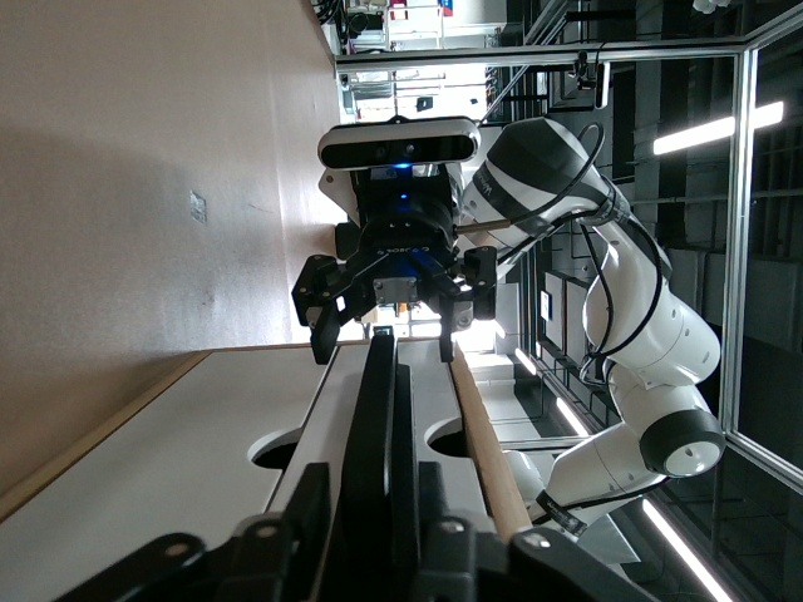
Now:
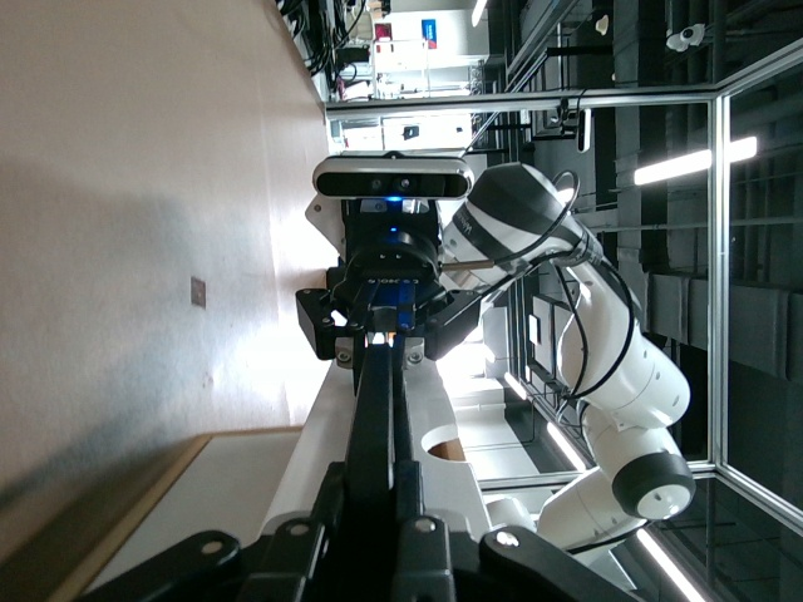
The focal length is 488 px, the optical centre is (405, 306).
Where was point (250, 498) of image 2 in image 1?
[246, 395]
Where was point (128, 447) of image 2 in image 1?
[123, 341]
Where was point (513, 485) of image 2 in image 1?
[520, 448]
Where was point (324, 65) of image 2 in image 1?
[334, 13]
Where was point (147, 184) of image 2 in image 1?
[142, 81]
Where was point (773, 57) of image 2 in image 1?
out of view
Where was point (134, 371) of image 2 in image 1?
[129, 268]
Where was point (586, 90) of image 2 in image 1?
[606, 43]
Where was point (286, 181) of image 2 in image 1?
[293, 124]
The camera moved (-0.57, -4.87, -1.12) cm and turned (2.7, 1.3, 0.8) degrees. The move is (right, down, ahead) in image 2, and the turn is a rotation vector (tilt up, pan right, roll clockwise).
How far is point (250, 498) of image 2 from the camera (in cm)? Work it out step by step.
Match in image 1: (246, 395)
Lens distortion: small
Corrected for the turn = (246, 395) rotated by (-2.7, -1.3, -0.8) degrees = (233, 422)
Shift in y = 422 - 498 = -76 px
Pixels from centre = 422 - 306 = 116 px
Depth = (focal length * move down - pixels from centre * move ahead) / shift = (488 * (-4.87) - 116 * (-1.12)) / (-76) = (-2376.56 - (-129.92)) / (-76) = -2246.64 / (-76) = 29.6 cm
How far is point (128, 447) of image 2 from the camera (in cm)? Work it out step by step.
Match in image 1: (123, 341)
Lens distortion: small
Corrected for the turn = (123, 341) rotated by (-2.7, -1.3, -0.8) degrees = (107, 369)
Shift in y = 369 - 447 = -78 px
Pixels from centre = 369 - 306 = 63 px
Depth = (focal length * move down - pixels from centre * move ahead) / shift = (488 * (-4.87) - 63 * (-1.12)) / (-78) = (-2376.56 - (-70.56)) / (-78) = -2306 / (-78) = 29.6 cm
